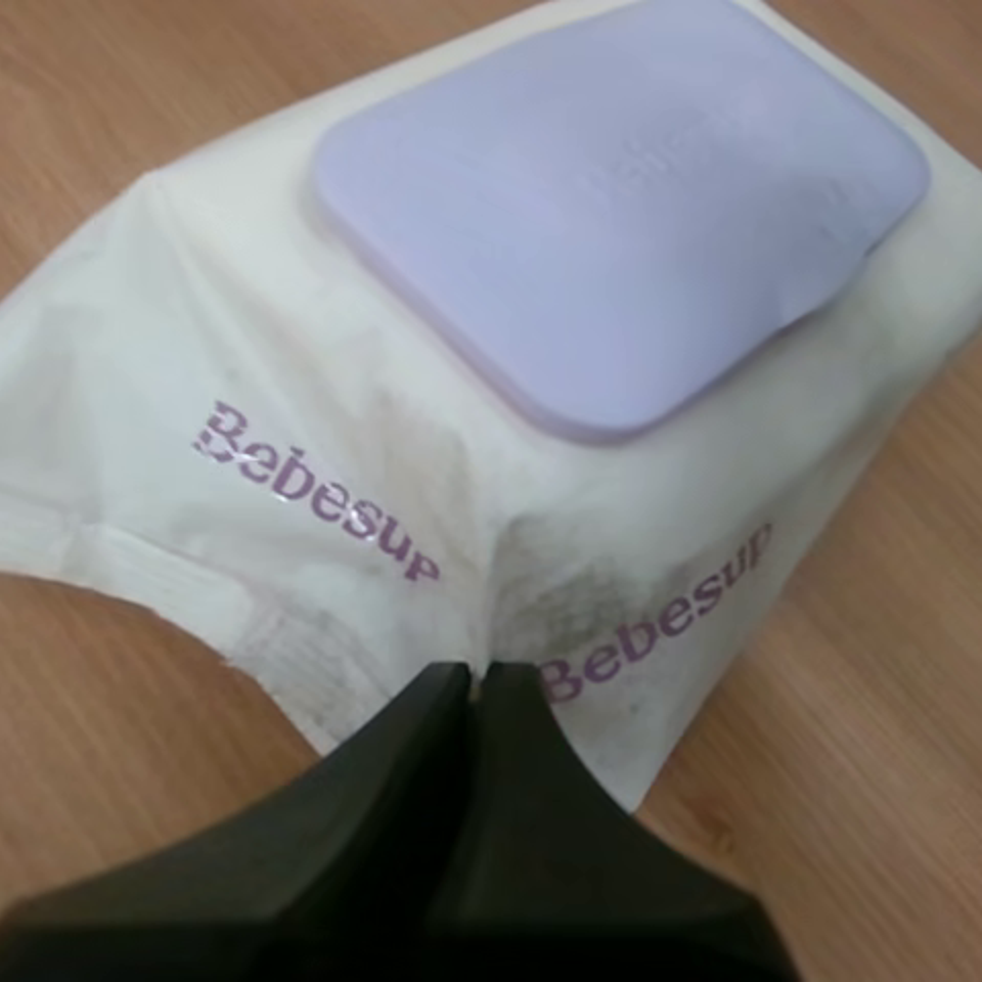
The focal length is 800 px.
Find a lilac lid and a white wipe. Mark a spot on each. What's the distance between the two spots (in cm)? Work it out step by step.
Lilac lid: pixel (645, 185), depth: about 13.3 cm
White wipe: pixel (205, 424), depth: about 12.0 cm
Offset in the image plane: about 7.9 cm
Depth offset = 13.3 - 12.0 = 1.3 cm
Straight-line distance = sqrt(offset in the image plane^2 + depth offset^2) = sqrt(7.9^2 + 1.3^2) = 8.0 cm
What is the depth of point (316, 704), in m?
0.14
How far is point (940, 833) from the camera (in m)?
0.17
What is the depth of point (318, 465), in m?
0.12
